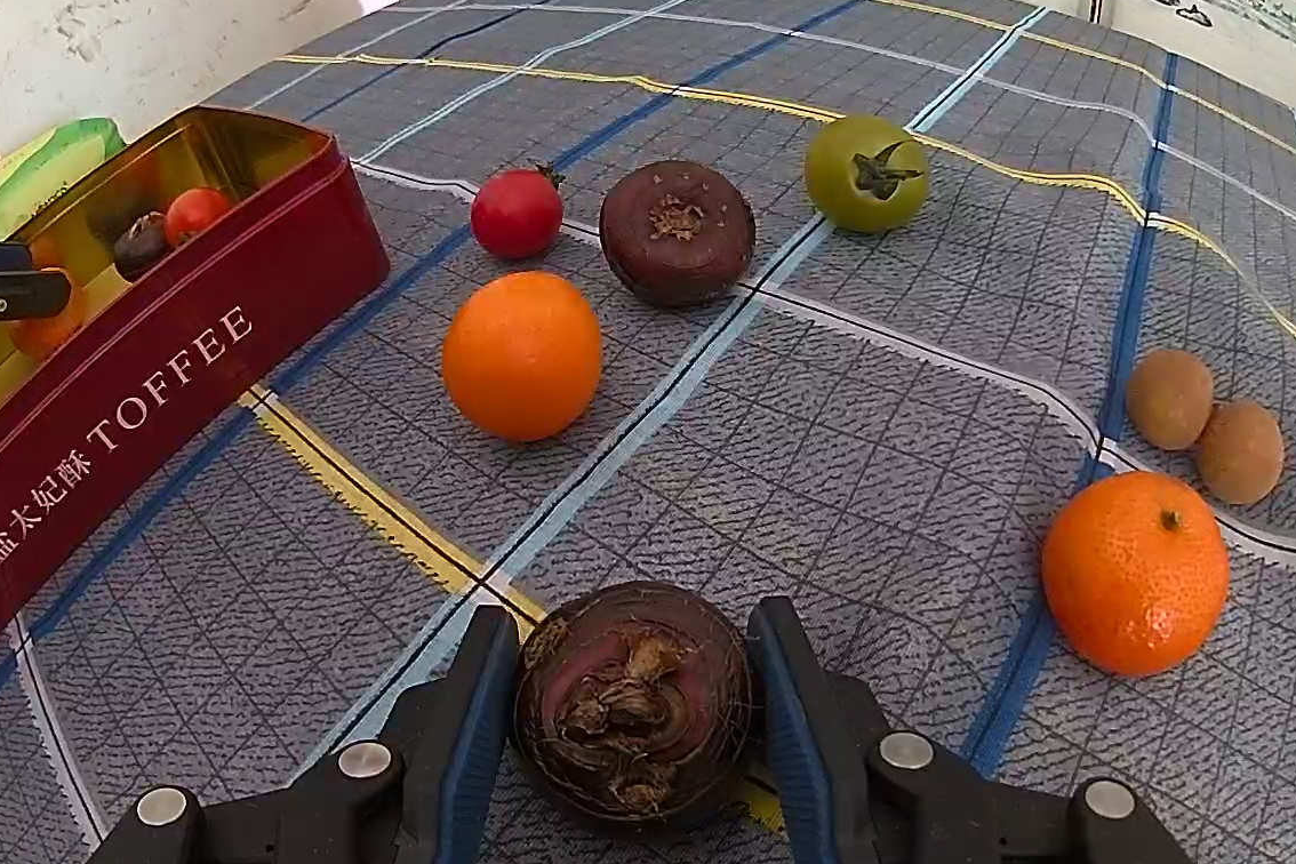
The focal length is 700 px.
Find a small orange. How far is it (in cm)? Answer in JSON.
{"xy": [1134, 557], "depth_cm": 9.6}
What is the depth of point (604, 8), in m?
0.404
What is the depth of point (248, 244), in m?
0.175
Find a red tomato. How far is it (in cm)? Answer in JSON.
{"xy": [518, 212], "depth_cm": 20.1}
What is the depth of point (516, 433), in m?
0.155
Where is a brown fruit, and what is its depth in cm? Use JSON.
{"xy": [1172, 386], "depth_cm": 12.8}
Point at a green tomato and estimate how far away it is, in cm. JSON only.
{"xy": [866, 170], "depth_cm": 18.1}
